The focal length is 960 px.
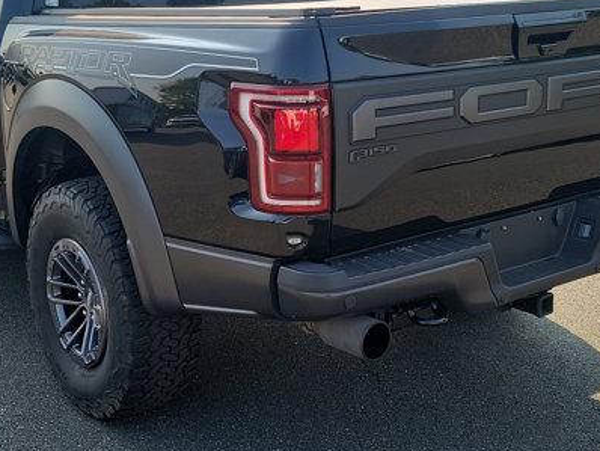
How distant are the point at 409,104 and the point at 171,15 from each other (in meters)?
0.92

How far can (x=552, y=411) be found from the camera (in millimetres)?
3555

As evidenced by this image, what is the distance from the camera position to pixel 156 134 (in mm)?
2966

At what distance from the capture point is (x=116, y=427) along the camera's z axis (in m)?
3.48

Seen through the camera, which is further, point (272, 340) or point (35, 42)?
point (272, 340)

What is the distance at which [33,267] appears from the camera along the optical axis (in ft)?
12.1

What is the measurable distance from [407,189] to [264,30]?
2.12ft

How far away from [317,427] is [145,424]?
0.62 m

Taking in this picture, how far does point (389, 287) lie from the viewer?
9.06 feet

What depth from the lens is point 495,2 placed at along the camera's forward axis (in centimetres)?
309

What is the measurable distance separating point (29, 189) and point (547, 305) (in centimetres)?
213

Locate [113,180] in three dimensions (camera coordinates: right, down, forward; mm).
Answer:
(-613, -149, 3139)

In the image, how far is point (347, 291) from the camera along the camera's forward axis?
269 cm

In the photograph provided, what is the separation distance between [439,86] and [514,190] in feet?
1.82

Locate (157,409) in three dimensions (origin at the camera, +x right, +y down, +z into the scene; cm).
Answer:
(-51, 66, 348)

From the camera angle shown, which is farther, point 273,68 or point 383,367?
point 383,367

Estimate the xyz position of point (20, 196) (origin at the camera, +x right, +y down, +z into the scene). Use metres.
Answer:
(-1.15, -0.12, 3.92)

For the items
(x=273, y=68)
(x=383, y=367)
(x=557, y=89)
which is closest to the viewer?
(x=273, y=68)

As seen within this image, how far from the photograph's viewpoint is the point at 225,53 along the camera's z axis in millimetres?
2747

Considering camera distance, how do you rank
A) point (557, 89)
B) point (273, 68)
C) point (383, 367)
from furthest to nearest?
point (383, 367) > point (557, 89) > point (273, 68)

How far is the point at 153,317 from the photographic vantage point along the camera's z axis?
10.6ft

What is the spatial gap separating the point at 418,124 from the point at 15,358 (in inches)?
86.6

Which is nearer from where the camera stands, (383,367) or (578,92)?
(578,92)
